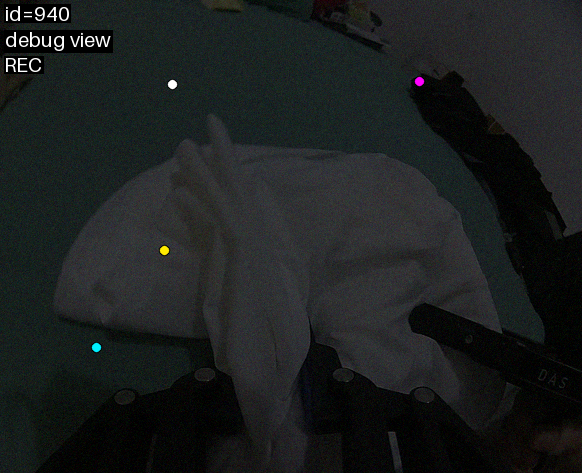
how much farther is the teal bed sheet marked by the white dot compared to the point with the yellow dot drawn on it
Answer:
Approximately 9.7 centimetres
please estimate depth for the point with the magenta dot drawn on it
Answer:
Approximately 63.2 centimetres
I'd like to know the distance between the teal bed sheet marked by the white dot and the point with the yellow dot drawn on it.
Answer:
Approximately 18.7 centimetres
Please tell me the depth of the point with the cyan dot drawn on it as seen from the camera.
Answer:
Approximately 8.2 centimetres
